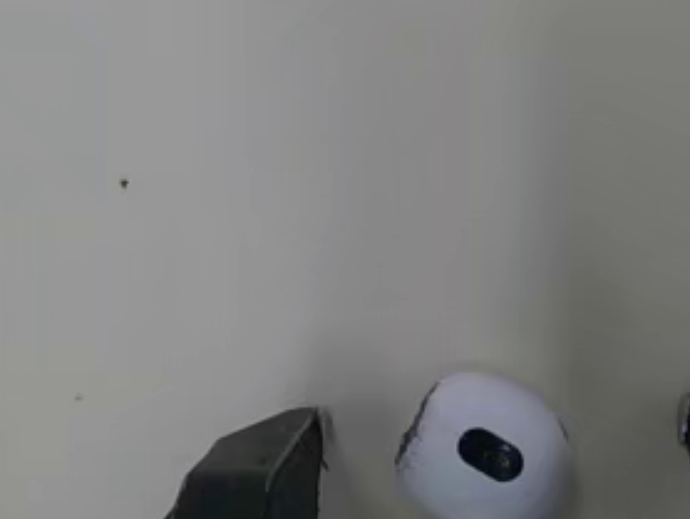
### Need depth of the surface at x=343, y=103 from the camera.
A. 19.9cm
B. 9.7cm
B.

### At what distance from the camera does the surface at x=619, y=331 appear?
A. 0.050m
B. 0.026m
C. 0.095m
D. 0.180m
C.

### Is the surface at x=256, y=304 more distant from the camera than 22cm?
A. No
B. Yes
A.

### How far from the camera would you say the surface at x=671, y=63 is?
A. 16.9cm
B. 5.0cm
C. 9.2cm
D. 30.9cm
C.

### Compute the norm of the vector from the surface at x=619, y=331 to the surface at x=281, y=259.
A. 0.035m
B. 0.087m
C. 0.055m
A.

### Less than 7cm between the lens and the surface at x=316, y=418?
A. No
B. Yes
A.

